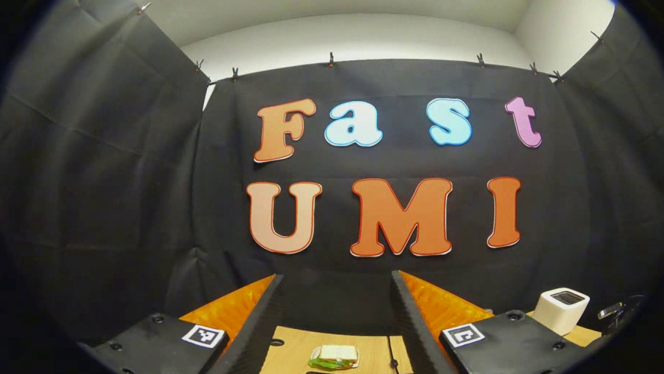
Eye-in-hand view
Operator: How far is the point at (394,239) from me, looking through this camera in cm? Number only.
Robot: 72.9
Operator: What is the Euclidean distance between the point at (154,215) and the point at (310,105) in cm? Number only.
Robot: 78.6
Operator: For this image, is the point at (328,327) less than 50cm away from the camera?
Robot: no
Operator: How far would I have to move to get from the point at (175,210) to the point at (154,178) in a straight line in cm? Number only.
Robot: 17.4
Operator: How much distance separates the camera from the point at (310,105) in cm? Number only.
Robot: 89.8
Operator: distance from the point at (394,239) to the point at (385,321) in cm? Number only.
Robot: 36.4
Operator: Given 37cm, is the point at (154,215) nearer the camera than that?
Robot: no
